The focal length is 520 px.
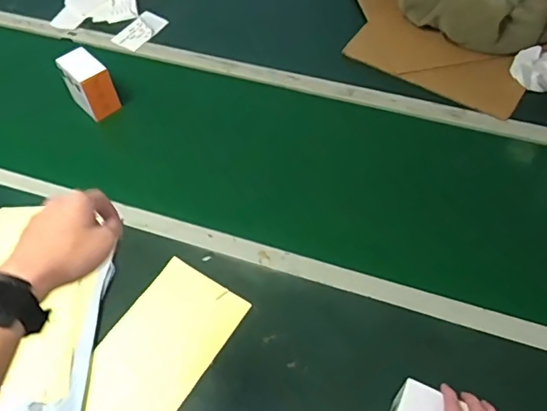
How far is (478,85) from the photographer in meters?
1.034

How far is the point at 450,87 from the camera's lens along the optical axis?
1.062 m

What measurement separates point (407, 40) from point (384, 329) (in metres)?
0.702

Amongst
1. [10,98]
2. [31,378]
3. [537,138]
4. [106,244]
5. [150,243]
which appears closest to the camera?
[106,244]

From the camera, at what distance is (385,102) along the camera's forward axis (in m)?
1.051

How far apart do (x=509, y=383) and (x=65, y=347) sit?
0.660 metres

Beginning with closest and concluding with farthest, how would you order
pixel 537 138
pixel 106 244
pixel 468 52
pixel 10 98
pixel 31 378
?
pixel 106 244 → pixel 31 378 → pixel 537 138 → pixel 468 52 → pixel 10 98

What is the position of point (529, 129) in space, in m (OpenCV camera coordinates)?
(0.496, -0.147, 1.010)

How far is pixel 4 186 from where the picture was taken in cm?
97.6

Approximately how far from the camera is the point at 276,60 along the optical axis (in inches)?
46.70

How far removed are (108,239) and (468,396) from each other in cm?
47.8

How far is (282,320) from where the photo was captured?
2.683 ft

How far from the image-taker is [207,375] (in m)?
0.780

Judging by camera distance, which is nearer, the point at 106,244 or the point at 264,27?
the point at 106,244

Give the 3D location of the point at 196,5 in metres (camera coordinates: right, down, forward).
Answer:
(-0.192, -0.497, 1.277)

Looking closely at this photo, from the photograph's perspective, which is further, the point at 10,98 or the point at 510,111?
the point at 10,98

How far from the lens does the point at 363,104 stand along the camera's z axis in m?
1.083

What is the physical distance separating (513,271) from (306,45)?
27.71 inches

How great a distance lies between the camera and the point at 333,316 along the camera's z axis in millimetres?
828

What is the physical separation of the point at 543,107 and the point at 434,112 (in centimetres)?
23.7

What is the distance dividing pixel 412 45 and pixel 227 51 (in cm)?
43.2

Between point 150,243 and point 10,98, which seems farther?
point 10,98

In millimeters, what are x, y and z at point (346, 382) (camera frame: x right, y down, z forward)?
(108, 262, 776)
